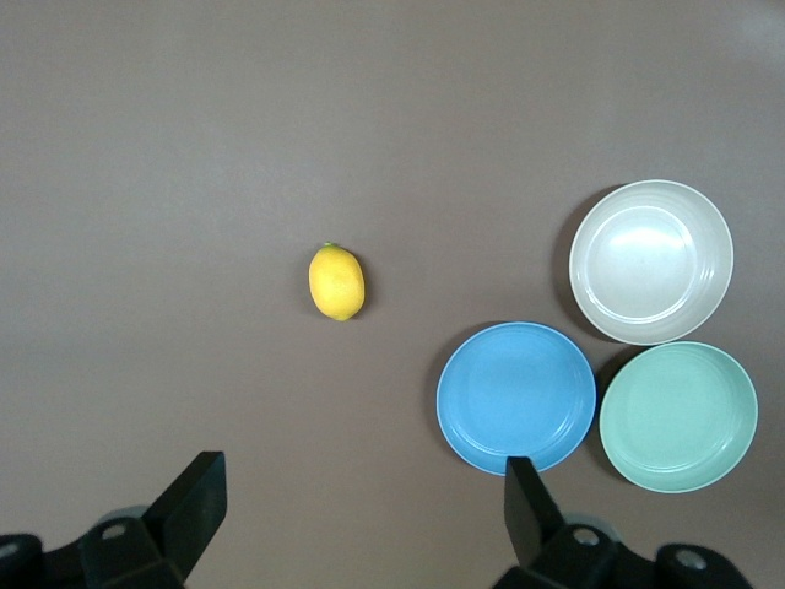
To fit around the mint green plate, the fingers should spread 19.6 cm.
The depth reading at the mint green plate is 60.4 cm.
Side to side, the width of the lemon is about 6.1 cm.
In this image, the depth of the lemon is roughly 52.7 cm.
